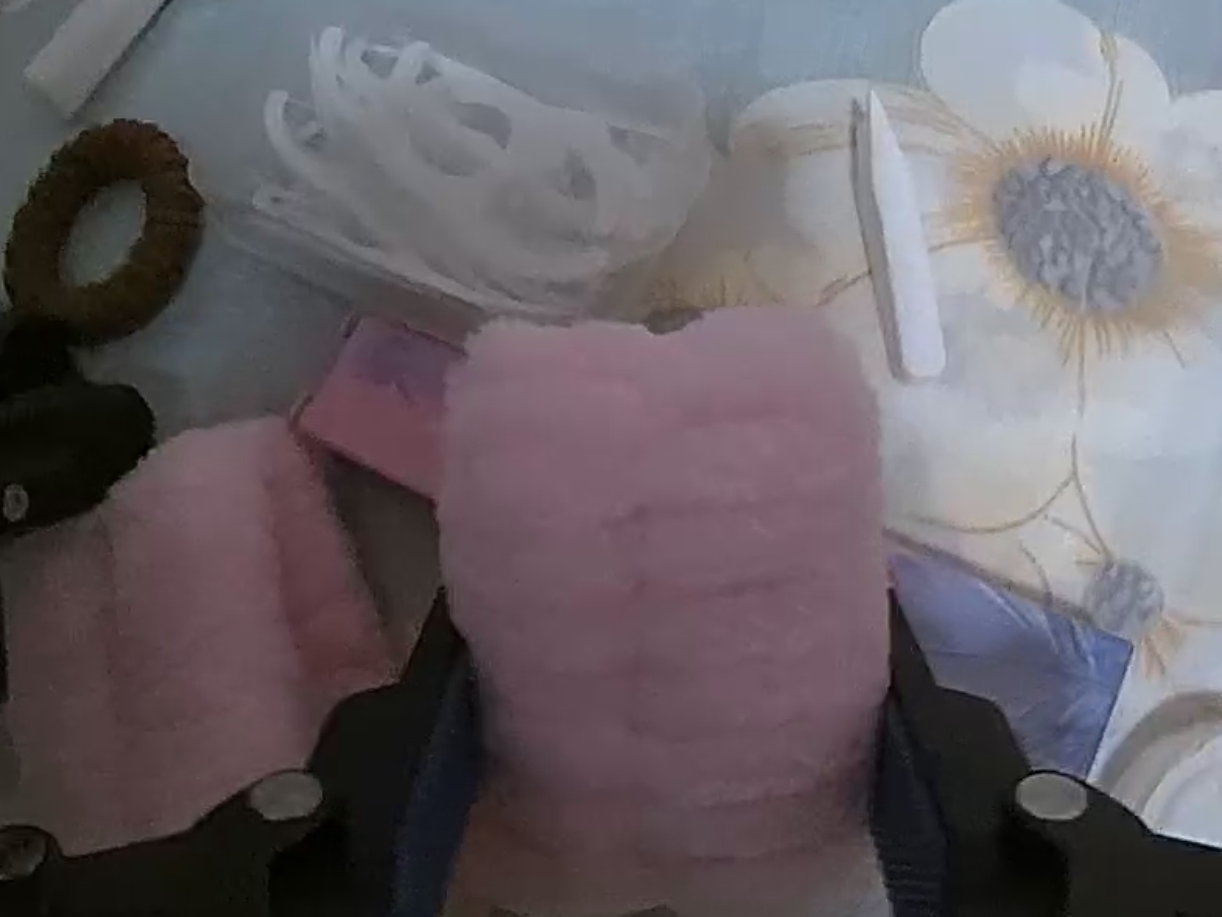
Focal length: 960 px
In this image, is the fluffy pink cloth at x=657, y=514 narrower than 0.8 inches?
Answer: No.
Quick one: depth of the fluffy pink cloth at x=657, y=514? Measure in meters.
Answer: 0.092
